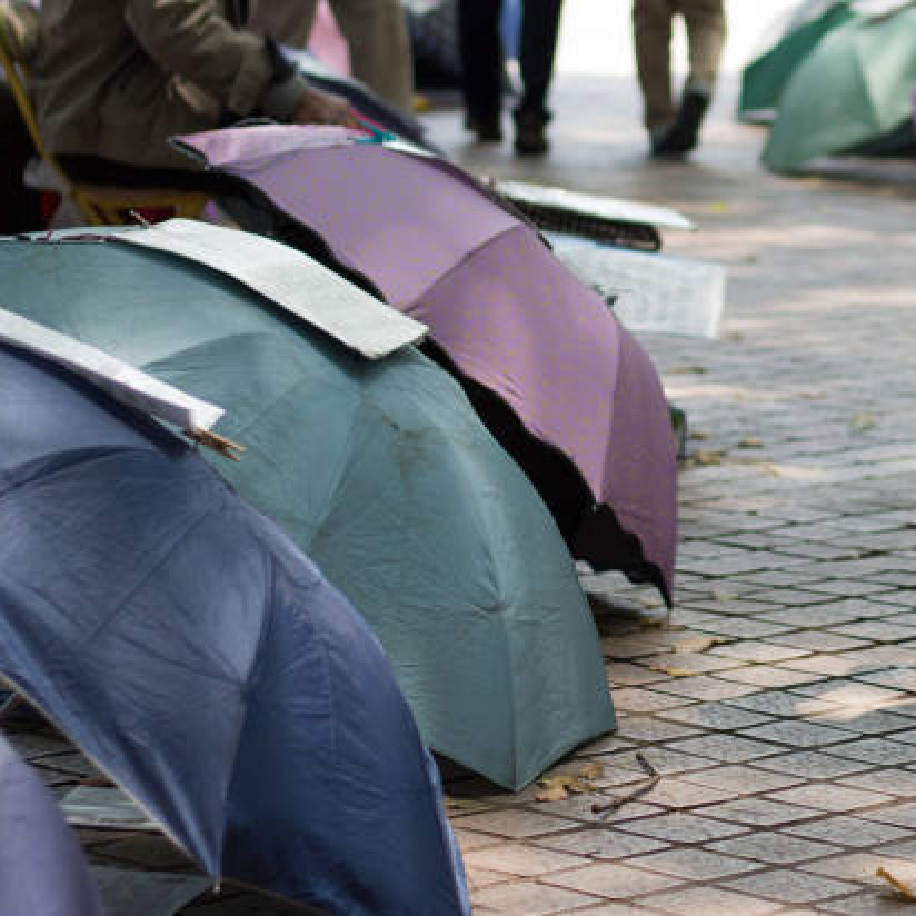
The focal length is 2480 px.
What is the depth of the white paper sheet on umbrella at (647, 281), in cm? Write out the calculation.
Edges: (552, 248), (726, 281)
True size ≈ 38.6 cm
Apparent size = √((726 − 552)² + (281 − 248)²) = 177 px
Depth = focal length × true size ÷ apparent size = 2480 × 38.6 ÷ 177 = 540.8 cm
